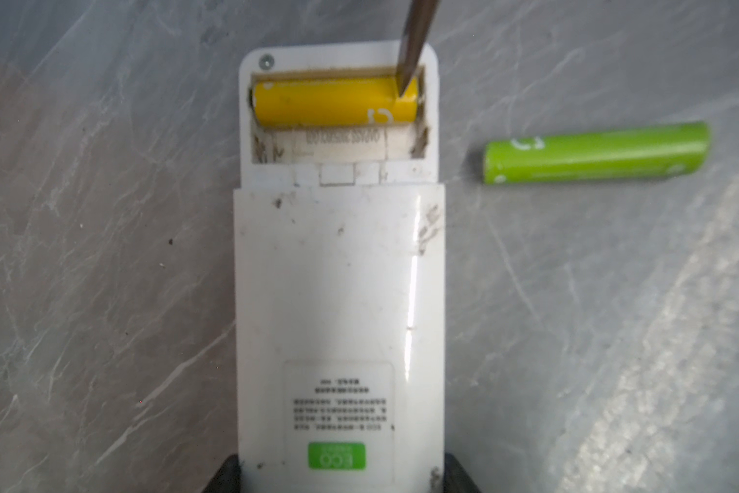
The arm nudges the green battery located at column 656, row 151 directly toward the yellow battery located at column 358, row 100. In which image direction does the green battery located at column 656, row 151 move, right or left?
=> left
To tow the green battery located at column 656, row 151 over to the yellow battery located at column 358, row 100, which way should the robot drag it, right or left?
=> left
